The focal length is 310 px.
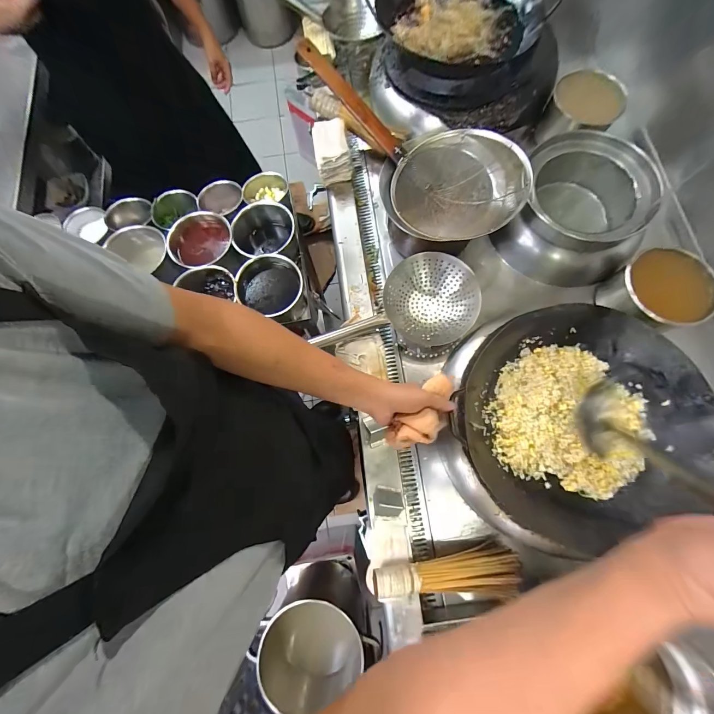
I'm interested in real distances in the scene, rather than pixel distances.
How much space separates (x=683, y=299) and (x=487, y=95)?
2.225ft

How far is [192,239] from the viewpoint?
0.783 meters

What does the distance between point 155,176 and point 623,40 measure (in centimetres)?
162.2

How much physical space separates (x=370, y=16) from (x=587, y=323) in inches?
44.67

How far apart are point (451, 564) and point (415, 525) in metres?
0.114

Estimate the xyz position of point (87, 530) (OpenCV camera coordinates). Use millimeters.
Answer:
(-142, 92, 163)

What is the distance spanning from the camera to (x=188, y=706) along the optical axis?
186mm

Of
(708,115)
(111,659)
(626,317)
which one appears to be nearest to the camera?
(111,659)

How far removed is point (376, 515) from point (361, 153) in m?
1.029

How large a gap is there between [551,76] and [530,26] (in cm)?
12.6

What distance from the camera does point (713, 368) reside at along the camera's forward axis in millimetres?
750

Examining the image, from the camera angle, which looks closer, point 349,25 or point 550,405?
point 550,405

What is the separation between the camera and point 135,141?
106.7 cm

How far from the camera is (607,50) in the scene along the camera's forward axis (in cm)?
98.6

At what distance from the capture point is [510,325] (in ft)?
2.103

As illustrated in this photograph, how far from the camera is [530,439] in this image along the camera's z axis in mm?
603

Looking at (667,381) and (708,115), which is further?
(708,115)

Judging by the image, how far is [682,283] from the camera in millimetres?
677

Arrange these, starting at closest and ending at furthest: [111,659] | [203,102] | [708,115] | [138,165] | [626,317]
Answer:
[111,659], [626,317], [708,115], [203,102], [138,165]

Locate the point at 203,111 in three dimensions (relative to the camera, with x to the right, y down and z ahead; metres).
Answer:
(-0.514, -0.824, 1.040)

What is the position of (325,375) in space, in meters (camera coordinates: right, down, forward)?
(-0.044, 0.026, 0.430)

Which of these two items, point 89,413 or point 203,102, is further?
point 203,102

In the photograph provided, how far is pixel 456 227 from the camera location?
2.245ft
